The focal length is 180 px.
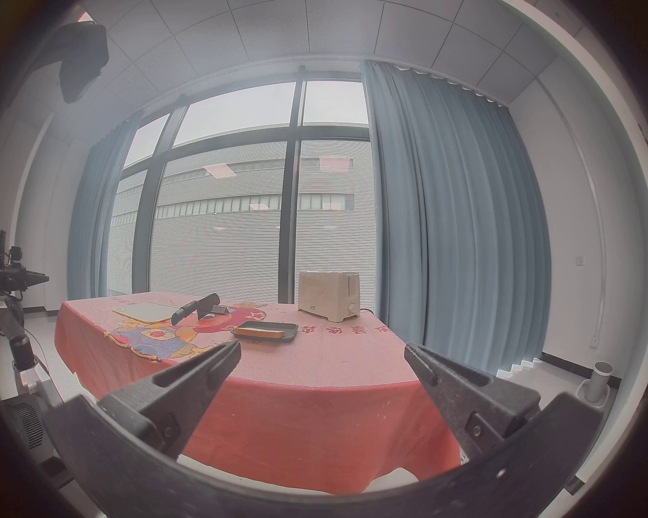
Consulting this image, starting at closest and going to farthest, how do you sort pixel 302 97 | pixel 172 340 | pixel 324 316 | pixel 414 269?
1. pixel 172 340
2. pixel 324 316
3. pixel 414 269
4. pixel 302 97

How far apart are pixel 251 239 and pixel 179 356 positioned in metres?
1.051

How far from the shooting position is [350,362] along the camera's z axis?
0.292 meters

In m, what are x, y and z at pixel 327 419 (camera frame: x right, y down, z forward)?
(0.007, 0.240, 0.203)

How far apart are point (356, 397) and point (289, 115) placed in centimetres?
181.1

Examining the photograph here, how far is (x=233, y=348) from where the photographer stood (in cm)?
8.9

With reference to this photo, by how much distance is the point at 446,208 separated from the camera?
0.958m

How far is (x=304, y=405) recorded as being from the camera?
20.6 cm

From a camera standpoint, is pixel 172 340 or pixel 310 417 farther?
pixel 172 340

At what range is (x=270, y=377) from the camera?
0.234 meters

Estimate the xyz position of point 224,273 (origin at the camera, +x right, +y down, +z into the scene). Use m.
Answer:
(-0.731, 0.115, 1.204)

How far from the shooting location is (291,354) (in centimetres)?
31.5

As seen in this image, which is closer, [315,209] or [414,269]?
[414,269]

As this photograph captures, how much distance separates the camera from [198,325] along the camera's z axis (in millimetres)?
411

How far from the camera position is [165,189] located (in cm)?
127.4

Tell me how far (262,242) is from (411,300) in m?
1.016

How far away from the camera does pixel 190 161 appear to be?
127.4cm

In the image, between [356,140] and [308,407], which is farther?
[356,140]

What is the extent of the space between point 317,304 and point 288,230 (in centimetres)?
63.2

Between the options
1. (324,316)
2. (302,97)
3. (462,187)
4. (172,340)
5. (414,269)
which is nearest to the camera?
(172,340)

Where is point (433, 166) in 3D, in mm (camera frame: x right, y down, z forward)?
(742, -617, 977)

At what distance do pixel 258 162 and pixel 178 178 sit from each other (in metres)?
0.851

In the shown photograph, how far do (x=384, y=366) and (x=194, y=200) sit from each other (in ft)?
5.542
